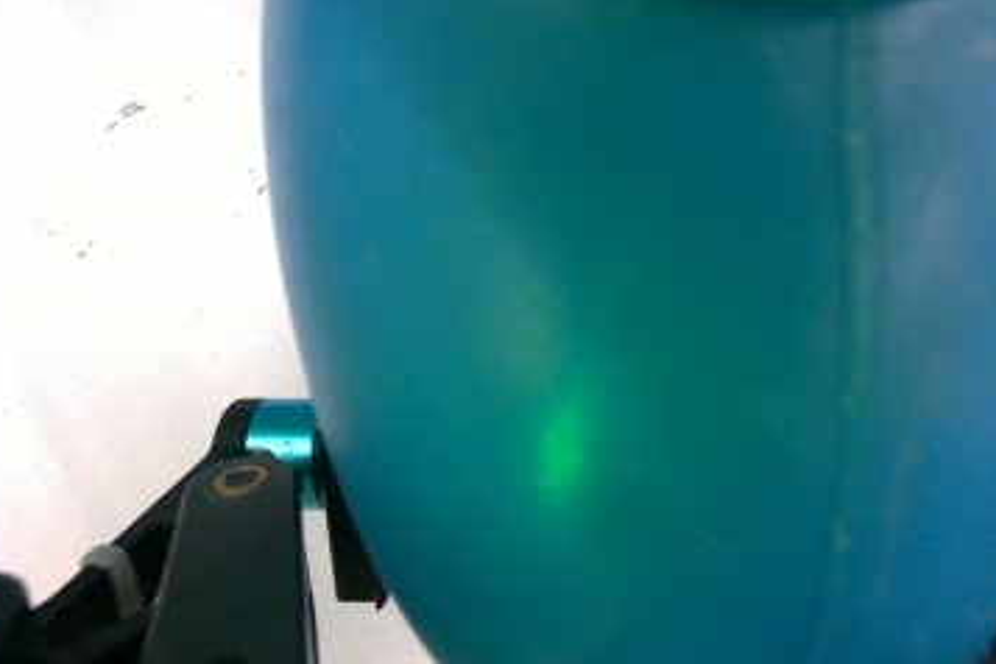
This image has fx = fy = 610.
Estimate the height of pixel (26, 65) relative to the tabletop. ~0.0 inches.
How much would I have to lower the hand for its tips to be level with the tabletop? ~3.3 inches.
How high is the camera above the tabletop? ~7.6 inches.
